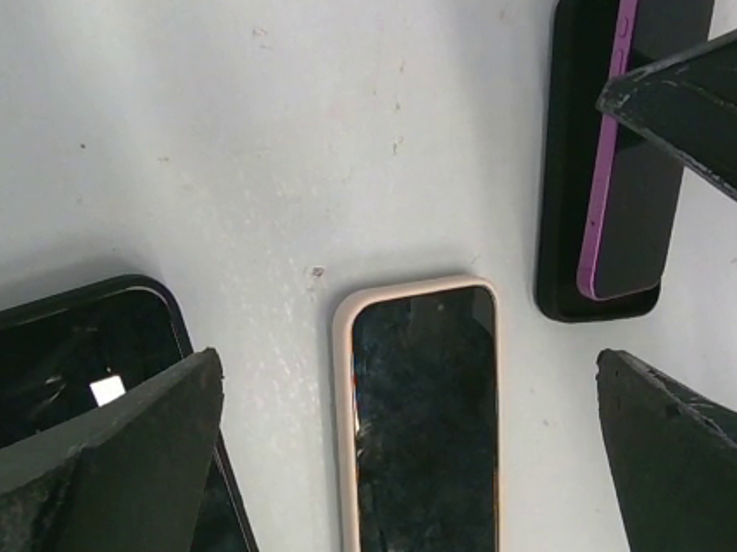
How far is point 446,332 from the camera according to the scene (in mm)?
274

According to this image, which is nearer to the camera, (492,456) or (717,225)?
(492,456)

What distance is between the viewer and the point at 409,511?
0.908 feet

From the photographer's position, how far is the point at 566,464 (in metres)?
0.334

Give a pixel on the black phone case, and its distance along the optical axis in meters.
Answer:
(568, 197), 0.298 meters

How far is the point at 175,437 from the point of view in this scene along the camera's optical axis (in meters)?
0.123

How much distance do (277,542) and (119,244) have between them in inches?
5.03

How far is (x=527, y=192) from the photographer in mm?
298

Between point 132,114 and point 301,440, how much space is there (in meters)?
0.131

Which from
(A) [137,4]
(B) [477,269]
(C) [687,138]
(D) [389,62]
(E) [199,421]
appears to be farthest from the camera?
(B) [477,269]

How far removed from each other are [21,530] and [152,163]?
0.532 feet

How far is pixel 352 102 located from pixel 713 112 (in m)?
0.129

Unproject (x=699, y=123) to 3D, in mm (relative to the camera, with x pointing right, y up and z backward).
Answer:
(119, 55, -233)

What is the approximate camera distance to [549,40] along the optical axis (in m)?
0.294

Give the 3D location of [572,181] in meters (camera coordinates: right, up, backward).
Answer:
(0.092, 0.042, -0.298)

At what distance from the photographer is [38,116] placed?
205 millimetres

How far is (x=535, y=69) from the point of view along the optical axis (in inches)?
11.51

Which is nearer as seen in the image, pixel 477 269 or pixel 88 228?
pixel 88 228
